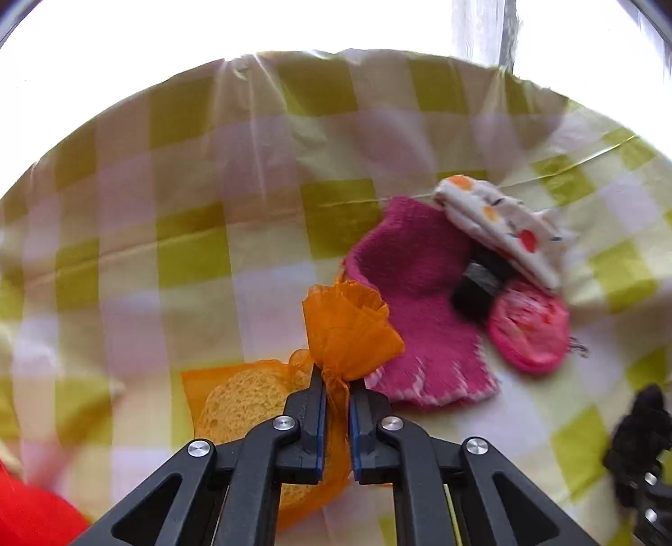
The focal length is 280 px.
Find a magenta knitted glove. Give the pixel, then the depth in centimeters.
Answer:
(424, 317), 16.9 centimeters

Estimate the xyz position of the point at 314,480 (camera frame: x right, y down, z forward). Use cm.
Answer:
(-0.6, 5.7, 6.1)

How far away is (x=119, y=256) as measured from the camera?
165mm

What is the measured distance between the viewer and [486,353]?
158mm

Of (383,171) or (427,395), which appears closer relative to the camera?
(427,395)

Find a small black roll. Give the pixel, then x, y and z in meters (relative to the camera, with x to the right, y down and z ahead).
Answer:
(474, 288), at (0.089, 0.009, 0.162)

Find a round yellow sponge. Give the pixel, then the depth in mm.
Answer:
(244,403), 113 mm

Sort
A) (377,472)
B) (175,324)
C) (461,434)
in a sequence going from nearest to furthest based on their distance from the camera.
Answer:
(377,472) → (461,434) → (175,324)

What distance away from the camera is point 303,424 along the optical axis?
0.076 meters

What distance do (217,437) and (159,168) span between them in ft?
0.611

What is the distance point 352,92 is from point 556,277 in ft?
0.688

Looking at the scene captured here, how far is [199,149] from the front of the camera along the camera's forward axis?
0.563 feet

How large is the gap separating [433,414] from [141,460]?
0.602 feet

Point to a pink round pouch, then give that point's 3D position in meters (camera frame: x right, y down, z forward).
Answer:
(530,331), at (0.127, 0.035, 0.146)

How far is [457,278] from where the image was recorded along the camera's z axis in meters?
0.176

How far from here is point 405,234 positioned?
0.579 feet

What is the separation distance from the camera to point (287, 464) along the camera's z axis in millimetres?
61

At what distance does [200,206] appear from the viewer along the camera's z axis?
7.08 inches

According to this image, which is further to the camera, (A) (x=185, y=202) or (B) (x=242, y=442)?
(A) (x=185, y=202)

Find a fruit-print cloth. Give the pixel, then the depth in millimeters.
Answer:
[501,225], 163 millimeters

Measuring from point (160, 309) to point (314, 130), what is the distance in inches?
6.61

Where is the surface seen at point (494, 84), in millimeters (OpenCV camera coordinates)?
(160, -196, 200)

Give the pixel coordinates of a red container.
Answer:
(19,511)
